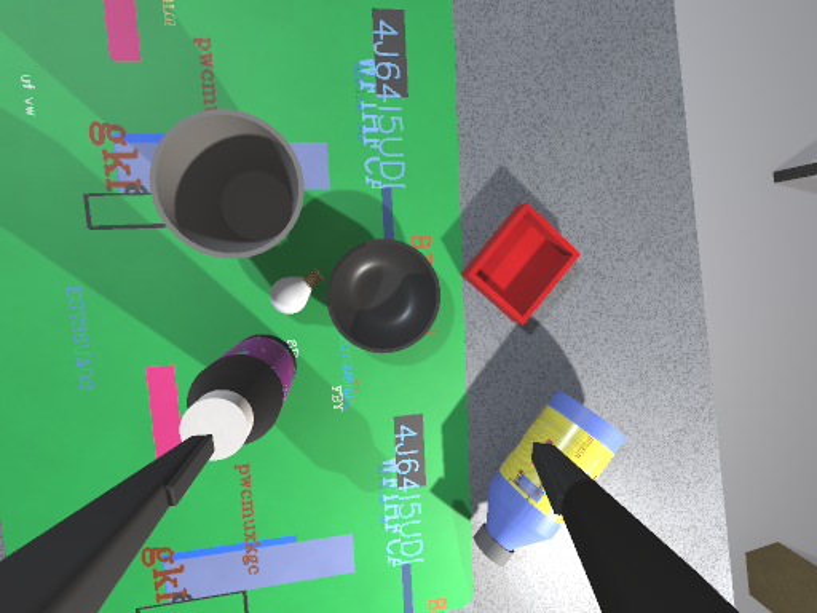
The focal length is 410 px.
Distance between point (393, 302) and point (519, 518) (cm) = 18.4
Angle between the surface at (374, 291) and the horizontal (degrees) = 0
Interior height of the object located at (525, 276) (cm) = 1.5
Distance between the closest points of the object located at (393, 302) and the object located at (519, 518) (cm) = 11.7
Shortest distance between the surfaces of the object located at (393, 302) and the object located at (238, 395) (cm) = 3.9
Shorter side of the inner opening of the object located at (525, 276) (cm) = 5.2
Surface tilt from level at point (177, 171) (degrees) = 81
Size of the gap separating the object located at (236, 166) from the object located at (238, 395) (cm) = 5.5
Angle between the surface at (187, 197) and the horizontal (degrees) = 81
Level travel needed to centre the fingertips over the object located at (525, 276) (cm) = 14.5
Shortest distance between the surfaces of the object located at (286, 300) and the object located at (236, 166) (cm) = 2.5
